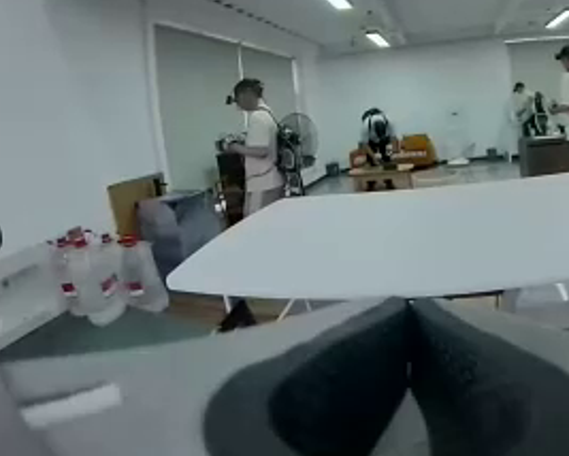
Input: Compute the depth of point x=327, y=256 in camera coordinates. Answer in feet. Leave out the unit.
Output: 2.3
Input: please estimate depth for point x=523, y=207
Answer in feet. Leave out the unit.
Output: 2.2
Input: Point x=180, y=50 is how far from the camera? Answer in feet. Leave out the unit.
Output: 11.8
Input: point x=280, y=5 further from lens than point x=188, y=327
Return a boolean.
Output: true
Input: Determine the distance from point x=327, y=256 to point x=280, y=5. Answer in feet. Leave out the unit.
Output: 14.5
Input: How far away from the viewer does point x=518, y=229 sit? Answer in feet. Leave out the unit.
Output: 1.9
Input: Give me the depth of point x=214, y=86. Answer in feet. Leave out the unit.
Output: 13.8
